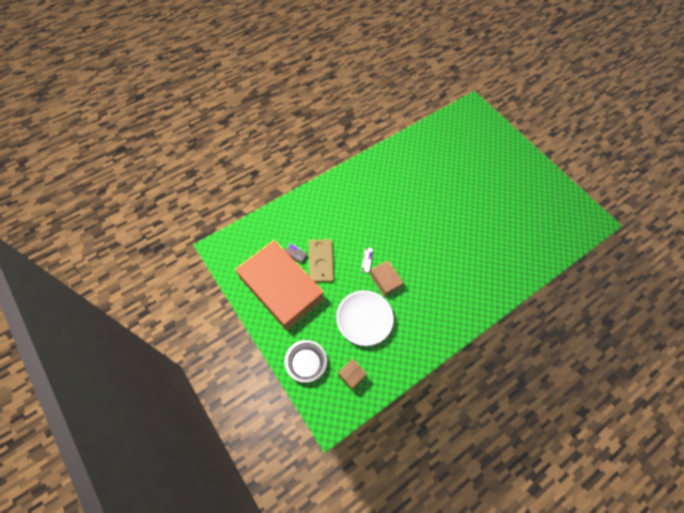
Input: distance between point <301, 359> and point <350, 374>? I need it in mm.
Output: 120
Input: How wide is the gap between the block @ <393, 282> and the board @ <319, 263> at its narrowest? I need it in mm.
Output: 92
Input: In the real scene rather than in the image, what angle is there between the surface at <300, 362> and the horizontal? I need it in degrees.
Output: 0
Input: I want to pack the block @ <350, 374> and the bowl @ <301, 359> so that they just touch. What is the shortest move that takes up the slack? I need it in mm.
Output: 31
